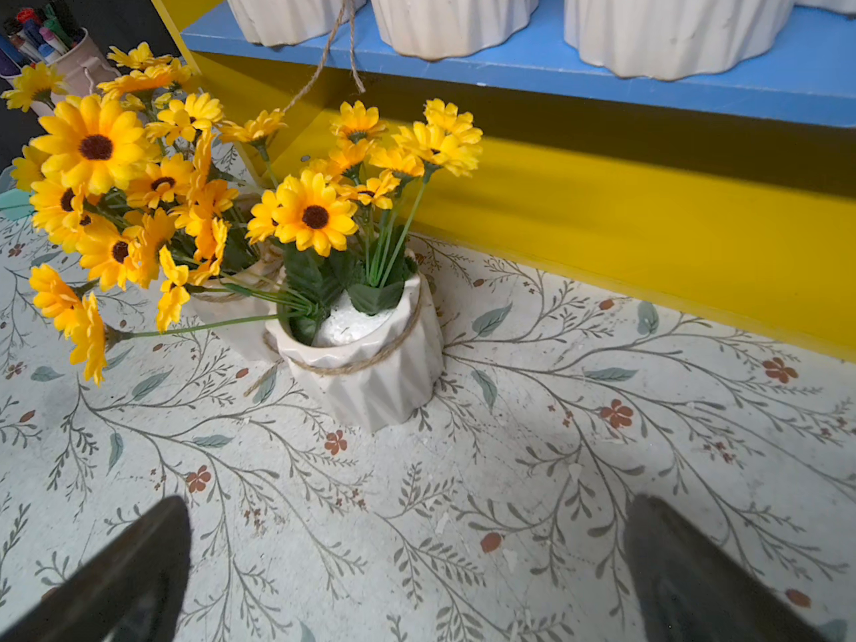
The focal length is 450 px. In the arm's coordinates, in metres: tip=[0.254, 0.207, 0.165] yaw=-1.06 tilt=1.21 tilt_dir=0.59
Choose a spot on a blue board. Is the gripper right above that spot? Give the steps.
Blue board: at (845, 68)
Spot straight below the gripper: (481, 624)
Gap right in the image ≈ 0.164 m
Gap up in the image ≈ 0.143 m
Image right, in the arm's axes = (cos(yaw), sin(yaw)) = (cos(-1.06), sin(-1.06)) = (0.489, -0.872)
Image up, in the arm's axes = (-sin(yaw), cos(yaw)) = (0.872, 0.489)
Move = gap right × image right + gap up × image up = 0.164 × (0.489, -0.872) + 0.143 × (0.872, 0.489) = (0.205, -0.073) m
New position = tip + move = (0.254, 0.207) + (0.205, -0.073) = (0.459, 0.134) m
Length of the move = √(0.205² + (-0.073)²) = 0.218 m
Lined up (within 0.02 m)? 0.218 ≥ 0.02, so no
